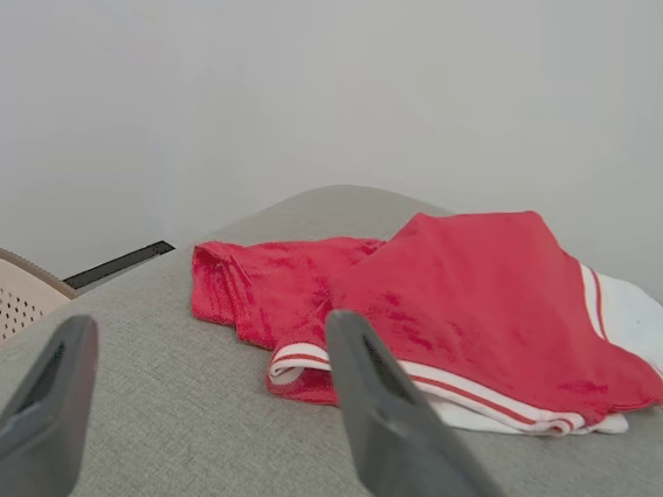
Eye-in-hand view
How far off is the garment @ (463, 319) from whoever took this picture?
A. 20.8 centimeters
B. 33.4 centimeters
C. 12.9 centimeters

B.

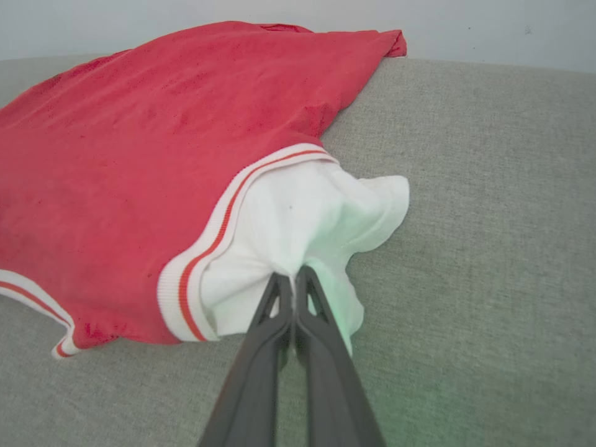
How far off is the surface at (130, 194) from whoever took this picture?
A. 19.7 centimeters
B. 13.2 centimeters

A.

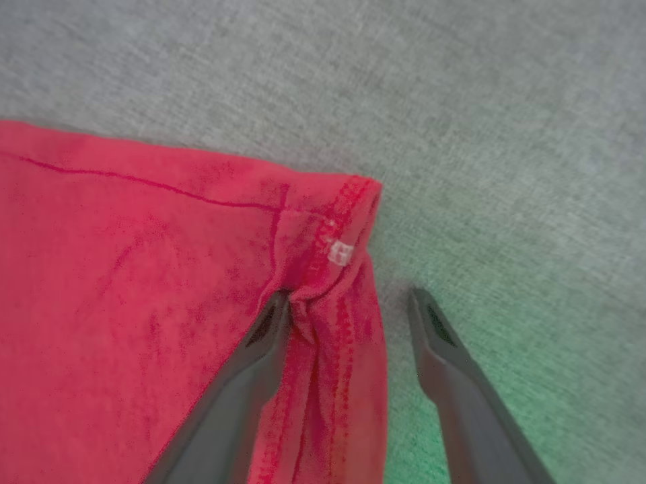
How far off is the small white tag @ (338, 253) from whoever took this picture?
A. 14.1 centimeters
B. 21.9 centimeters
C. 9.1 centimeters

C.

